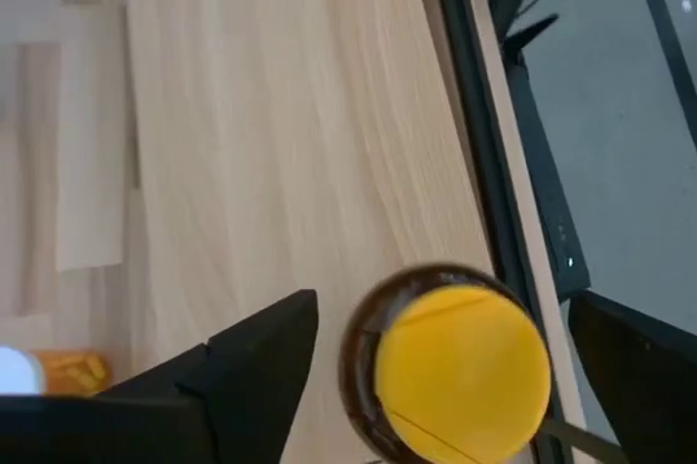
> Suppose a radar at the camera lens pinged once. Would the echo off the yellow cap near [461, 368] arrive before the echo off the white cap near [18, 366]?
yes
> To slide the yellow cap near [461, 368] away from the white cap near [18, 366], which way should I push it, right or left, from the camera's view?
right
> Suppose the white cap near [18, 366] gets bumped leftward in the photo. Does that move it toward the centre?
no
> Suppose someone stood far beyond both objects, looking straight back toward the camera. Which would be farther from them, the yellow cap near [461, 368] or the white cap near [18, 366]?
the yellow cap
